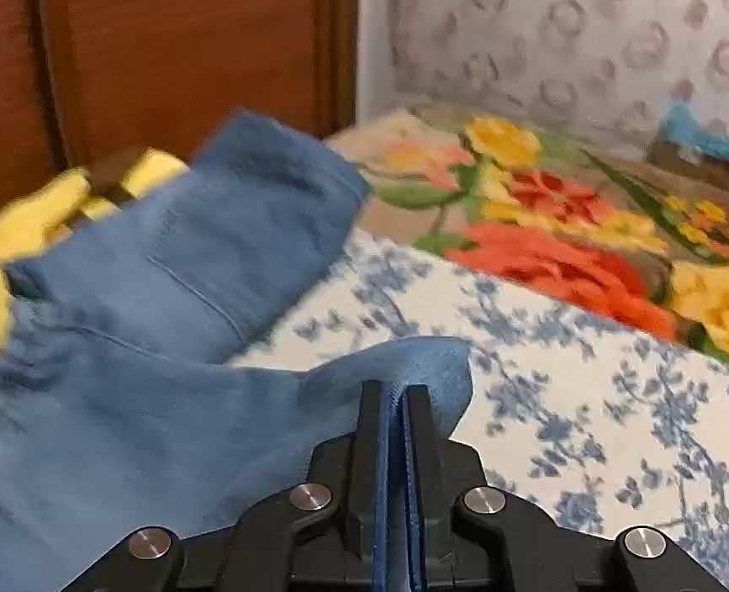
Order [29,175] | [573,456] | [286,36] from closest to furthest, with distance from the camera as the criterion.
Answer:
[573,456], [29,175], [286,36]

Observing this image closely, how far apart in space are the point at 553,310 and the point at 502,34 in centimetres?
177.9

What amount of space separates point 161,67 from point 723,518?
0.970m

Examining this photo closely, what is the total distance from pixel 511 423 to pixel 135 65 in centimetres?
81.3

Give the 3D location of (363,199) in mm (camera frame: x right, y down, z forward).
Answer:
(-1, -75, 400)

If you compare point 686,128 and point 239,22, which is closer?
point 239,22

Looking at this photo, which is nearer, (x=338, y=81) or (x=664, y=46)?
(x=338, y=81)

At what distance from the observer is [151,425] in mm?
220

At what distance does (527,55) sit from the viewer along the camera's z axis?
175.9 cm

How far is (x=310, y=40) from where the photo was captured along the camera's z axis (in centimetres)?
111.3

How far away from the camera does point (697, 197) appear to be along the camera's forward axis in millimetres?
1066

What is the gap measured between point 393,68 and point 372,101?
20.0cm

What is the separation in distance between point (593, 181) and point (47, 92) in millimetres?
1129

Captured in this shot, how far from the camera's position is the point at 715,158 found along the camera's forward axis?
1.396m

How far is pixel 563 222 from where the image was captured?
969mm

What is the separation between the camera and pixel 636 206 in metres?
1.026

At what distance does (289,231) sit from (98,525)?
9.30 inches

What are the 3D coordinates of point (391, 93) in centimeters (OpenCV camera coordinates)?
(11.4, -89.6, 218.1)

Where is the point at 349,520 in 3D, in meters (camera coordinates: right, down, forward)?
(-0.003, 0.037, 0.080)

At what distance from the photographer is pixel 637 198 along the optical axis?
104.4cm

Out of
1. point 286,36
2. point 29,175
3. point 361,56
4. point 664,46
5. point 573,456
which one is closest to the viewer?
point 573,456

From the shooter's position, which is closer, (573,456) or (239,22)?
(573,456)

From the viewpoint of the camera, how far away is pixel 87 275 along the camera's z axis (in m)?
0.294
